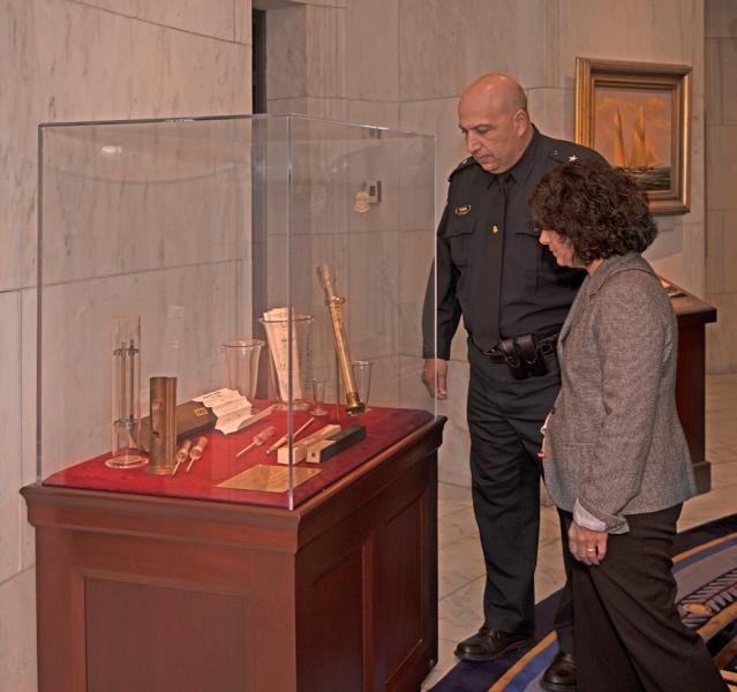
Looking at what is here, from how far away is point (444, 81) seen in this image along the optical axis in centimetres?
680

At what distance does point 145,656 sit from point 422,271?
5.02ft

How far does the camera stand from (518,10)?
642 cm

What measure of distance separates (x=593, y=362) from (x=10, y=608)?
1.57 m

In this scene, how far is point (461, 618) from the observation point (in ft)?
15.5

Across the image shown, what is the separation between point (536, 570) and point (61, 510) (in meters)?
2.92

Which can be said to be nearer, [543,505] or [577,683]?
[577,683]

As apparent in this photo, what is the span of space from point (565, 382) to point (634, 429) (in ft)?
0.95

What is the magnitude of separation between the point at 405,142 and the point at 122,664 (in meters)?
1.65

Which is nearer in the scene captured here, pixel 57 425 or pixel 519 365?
pixel 57 425

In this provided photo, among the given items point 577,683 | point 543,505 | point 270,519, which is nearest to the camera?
point 270,519

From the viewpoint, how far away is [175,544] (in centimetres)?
279

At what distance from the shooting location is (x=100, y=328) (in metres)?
2.88

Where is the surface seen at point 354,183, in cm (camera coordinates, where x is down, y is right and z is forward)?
(-42, -4, 307)

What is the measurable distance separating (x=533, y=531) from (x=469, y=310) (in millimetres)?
819

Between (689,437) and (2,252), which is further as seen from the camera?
(689,437)

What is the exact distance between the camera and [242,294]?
273 cm

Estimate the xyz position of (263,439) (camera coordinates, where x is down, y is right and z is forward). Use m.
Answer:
(0.22, -0.24, 2.76)

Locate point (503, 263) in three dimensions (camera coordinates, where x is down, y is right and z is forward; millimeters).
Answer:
(-277, 453, 3992)

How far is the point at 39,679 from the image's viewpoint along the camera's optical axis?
297 centimetres

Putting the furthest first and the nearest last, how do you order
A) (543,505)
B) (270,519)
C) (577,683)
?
(543,505) → (577,683) → (270,519)

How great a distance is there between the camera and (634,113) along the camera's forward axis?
6801mm

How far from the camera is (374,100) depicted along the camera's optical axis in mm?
6957
